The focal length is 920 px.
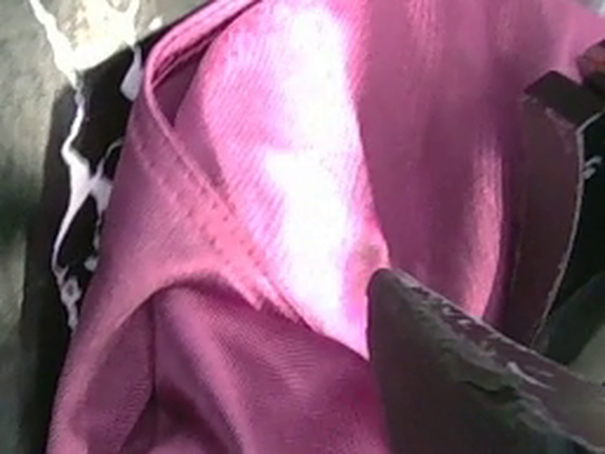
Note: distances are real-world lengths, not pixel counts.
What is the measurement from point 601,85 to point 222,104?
9.0cm

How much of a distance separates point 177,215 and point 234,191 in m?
0.02

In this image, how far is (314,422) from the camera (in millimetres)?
174

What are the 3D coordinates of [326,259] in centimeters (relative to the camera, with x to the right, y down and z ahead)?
(0.4, 0.7, 19.5)

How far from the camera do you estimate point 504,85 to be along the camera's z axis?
0.771 ft

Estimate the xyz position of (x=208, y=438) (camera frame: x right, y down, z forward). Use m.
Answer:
(-0.017, 0.038, 0.169)

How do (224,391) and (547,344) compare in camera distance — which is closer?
(224,391)

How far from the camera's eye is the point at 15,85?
0.15m

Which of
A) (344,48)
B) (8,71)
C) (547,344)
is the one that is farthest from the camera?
(547,344)

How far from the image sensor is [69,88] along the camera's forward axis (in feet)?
0.51

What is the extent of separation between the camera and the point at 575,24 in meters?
0.26

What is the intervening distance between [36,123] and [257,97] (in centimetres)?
4.7

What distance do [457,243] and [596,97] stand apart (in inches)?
1.90

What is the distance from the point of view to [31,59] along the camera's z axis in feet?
0.48

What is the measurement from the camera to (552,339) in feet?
0.78

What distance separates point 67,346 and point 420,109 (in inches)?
4.00

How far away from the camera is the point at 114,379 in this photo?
0.17 m

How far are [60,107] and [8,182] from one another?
0.052 ft

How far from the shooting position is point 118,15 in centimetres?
15.8

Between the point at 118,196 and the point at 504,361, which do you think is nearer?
the point at 504,361

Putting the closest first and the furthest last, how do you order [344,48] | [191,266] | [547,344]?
[191,266] < [344,48] < [547,344]

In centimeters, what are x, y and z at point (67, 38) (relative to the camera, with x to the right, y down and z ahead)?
(-4.0, -3.2, 15.2)
